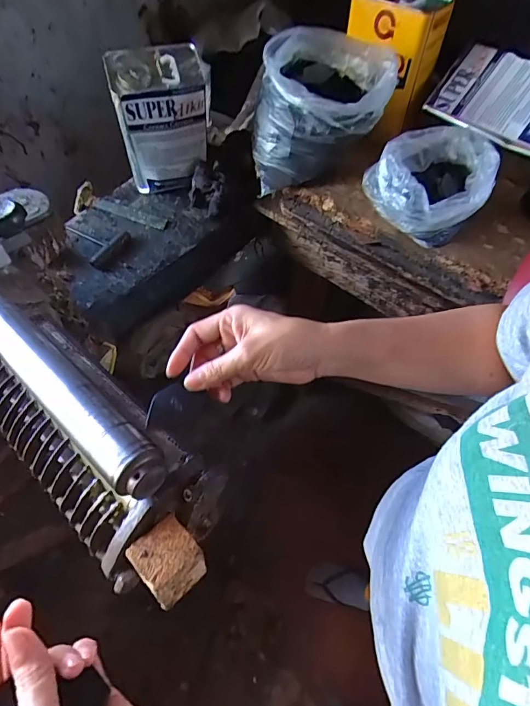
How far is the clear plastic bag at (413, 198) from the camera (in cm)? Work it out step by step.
Edge pixels: (480, 134), (391, 226)
True size ≈ 21.3 cm
Apparent size = √((480 - 391)² + (226 - 134)²) = 128 px
Focal length ≈ 410 px
Distance from the camera = focal length × true size / apparent size = 410 × 21.3 / 128 = 68.2 cm
